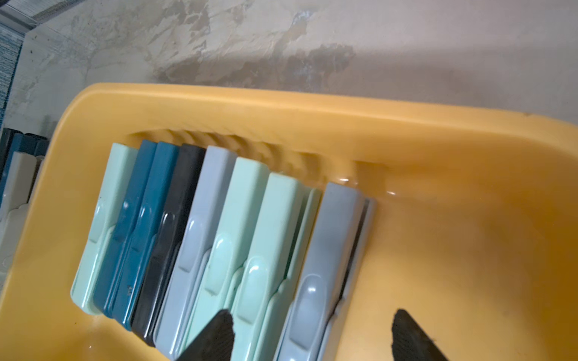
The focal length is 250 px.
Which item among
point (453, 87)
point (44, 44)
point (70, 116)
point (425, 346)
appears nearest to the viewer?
point (425, 346)

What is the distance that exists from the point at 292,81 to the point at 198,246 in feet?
0.459

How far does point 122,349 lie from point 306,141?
249 millimetres

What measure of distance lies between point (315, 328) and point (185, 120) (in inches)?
6.14

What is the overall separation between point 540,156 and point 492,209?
6.0 cm

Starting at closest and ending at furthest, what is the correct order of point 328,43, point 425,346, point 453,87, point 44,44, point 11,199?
point 425,346, point 453,87, point 328,43, point 11,199, point 44,44

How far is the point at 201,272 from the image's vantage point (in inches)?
6.87

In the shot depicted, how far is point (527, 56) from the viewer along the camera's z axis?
0.136 meters

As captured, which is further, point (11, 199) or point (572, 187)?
point (11, 199)

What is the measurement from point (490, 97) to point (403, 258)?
0.104m

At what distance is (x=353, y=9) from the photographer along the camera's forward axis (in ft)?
0.649

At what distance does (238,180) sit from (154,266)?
92 mm

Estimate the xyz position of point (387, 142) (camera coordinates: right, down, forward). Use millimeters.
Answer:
(46, -16, 114)

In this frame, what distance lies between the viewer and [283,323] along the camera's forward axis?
0.151 metres

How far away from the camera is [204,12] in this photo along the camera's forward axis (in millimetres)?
287

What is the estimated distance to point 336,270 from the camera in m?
0.133

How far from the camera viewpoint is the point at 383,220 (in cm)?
15.5

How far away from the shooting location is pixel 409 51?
0.170 meters

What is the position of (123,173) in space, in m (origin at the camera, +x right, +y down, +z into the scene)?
(-0.143, -0.005, 0.236)

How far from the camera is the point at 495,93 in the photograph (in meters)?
0.141

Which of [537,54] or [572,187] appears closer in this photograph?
[572,187]

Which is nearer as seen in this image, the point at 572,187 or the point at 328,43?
the point at 572,187

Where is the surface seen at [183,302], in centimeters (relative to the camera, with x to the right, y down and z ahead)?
(-7.0, 7.7, 17.6)
